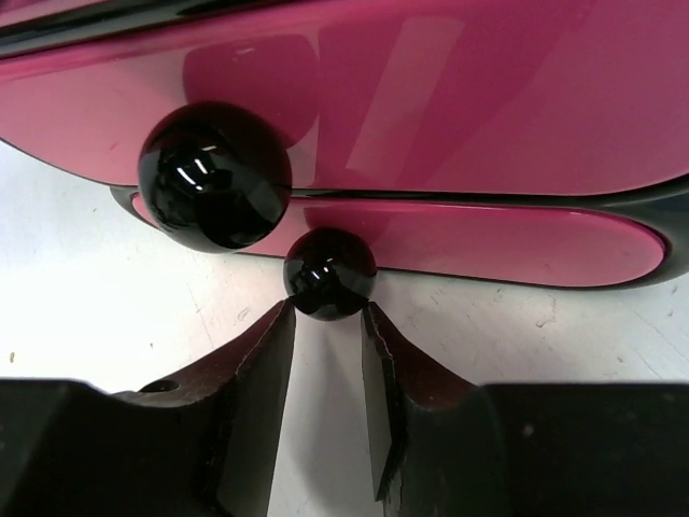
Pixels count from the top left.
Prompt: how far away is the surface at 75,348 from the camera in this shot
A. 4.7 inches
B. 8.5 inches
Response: B

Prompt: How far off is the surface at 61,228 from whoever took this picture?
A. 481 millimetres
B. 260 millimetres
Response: B

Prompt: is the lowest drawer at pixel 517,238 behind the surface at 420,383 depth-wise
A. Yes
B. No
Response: A

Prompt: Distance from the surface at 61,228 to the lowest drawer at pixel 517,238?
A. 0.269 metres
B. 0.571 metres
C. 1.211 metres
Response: A

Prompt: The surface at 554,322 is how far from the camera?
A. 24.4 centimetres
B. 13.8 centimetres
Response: B

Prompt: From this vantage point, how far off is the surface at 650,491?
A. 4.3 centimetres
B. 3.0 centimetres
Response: B

